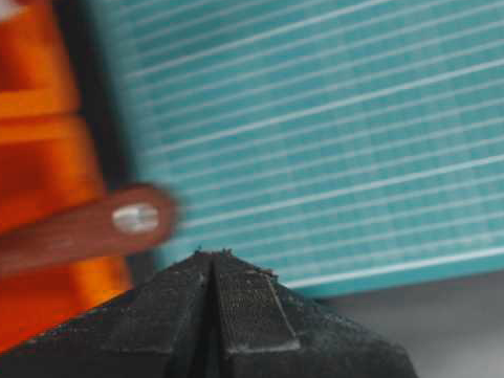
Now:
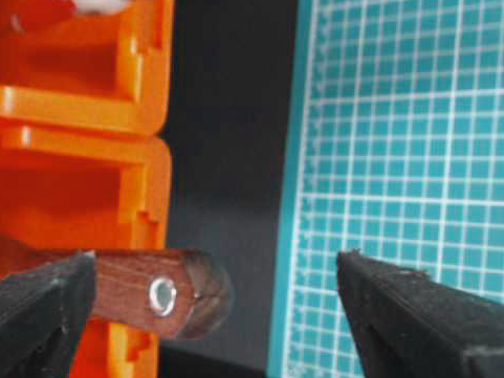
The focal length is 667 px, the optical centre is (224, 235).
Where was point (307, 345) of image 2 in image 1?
hidden
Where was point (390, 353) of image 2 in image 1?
on the gripper
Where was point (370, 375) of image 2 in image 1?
on the gripper
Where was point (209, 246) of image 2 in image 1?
hidden
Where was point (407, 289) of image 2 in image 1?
on the gripper
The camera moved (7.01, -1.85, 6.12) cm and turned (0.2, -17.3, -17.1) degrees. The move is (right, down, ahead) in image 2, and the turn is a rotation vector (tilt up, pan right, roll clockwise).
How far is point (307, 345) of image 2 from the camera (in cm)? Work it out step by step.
In image 1: hidden, so can't triangulate
Depth ≈ 35.1 cm
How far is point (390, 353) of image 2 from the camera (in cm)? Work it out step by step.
In image 1: it moves with the camera, so can't triangulate
Depth ≈ 13.9 cm
